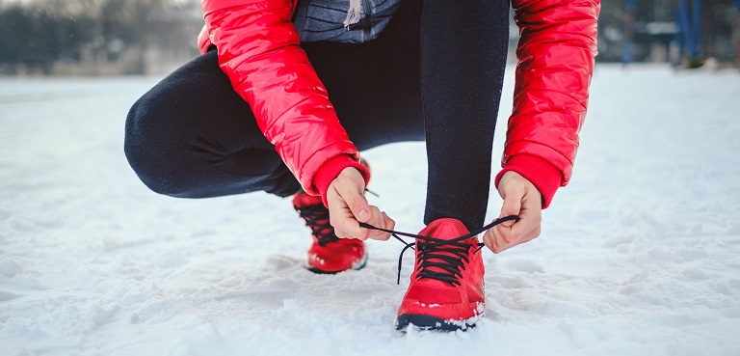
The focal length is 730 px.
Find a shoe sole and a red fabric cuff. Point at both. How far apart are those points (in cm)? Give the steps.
Shoe sole: pixel (434, 322), depth: about 84.4 cm
Red fabric cuff: pixel (535, 175), depth: about 84.8 cm
Gap in the image plane: about 20.8 cm
Depth gap = 84.8 - 84.4 = 0.4 cm
Distance = sqrt(gap in the image plane^2 + depth gap^2) = sqrt(20.8^2 + 0.4^2) = 20.8 cm
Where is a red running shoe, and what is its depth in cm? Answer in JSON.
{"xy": [444, 280], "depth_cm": 86.5}
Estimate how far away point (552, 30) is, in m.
0.91
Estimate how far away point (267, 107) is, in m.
0.92
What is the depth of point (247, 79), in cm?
94.3
